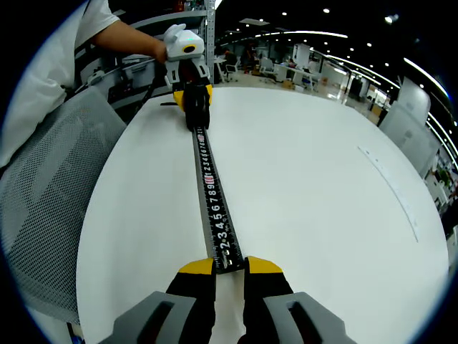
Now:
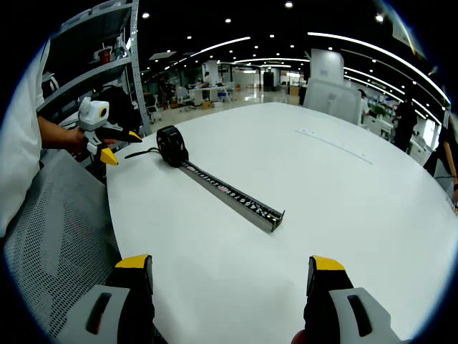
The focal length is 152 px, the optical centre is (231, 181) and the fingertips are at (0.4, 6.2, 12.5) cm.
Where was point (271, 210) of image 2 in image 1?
[236, 246]
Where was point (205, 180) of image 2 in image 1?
[200, 159]
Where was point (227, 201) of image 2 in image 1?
[202, 197]
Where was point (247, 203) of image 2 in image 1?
[218, 216]
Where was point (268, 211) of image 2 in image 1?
[232, 244]
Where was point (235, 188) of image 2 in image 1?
[221, 185]
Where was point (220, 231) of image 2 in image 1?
[166, 229]
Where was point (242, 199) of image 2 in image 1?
[216, 206]
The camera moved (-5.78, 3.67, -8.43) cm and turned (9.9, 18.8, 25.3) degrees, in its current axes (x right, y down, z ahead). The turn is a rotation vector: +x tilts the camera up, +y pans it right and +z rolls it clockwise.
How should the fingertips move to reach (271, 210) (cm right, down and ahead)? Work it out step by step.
Match in image 1: (236, 246)
Lens distortion: small
Corrected for the turn = (236, 246) rotated by (-9.9, -18.8, -25.3) degrees = (222, 282)
Disparity in y = 282 − 210 = 72 px
Pixels from centre = 282 − 181 = 101 px
Depth = (focal length × move down − pixels from centre × move ahead) ÷ disparity = (152 × 3.67 − 101 × (-8.43)) ÷ 72 = (557.84 − (-851.43)) ÷ 72 = 1409.27 ÷ 72 = 19.6 cm
Right of the camera ≈ 5.4 cm
Down from the camera ≈ 3.9 cm
From the fingertips = (right, down, depth) − fingertips = (5.4, 3.9, 19.6) − (0.4, 6.2, 12.5) = (5.0, -2.3, 7.1) cm
Between the fingers? no
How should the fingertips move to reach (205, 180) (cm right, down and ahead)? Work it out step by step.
Match in image 1: (200, 159)
Lens distortion: small
Corrected for the turn = (200, 159) rotated by (-9.9, -18.8, -25.3) degrees = (142, 213)
Disparity in x = 142 − 205 = -63 px
Pixels from centre = 142 − 231 = -89 px
Depth = (focal length × move right − pixels from centre × move ahead) ÷ disparity = (152 × (-5.78) − (-89) × (-8.43)) ÷ (-63) = (-878.56 − 750.27) ÷ (-63) = -1628.83 ÷ (-63) = 25.9 cm
Right of the camera = (x − centre x) × depth ÷ focal length = (205 − 231) × 25.9 ÷ 152 = -4.4 cm
Down from the camera = (y − centre y) × depth ÷ focal length = (180 − 181) × 25.9 ÷ 152 = -0.2 cm
From the fingertips = (right, down, depth) − fingertips = (-4.4, -0.2, 25.9) − (0.4, 6.2, 12.5) = (-4.8, -6.4, 13.4) cm
Between the fingers? no
